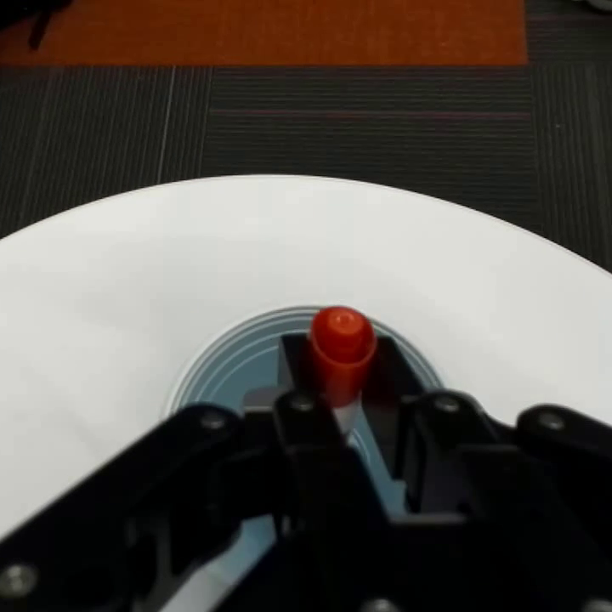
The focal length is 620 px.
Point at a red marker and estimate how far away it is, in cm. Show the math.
Position in the image: (342, 361)
Opposite edges: (316, 374), (369, 365)
Apparent size = √((369 - 316)² + (374 - 365)²) = 54 px
Real size ≈ 1.3 cm
Depth = focal length · real size / apparent size = 620 · 1.3 / 54 = 14.9 cm
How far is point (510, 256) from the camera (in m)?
0.32
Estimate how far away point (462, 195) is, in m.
1.10
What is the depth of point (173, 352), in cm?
33.0
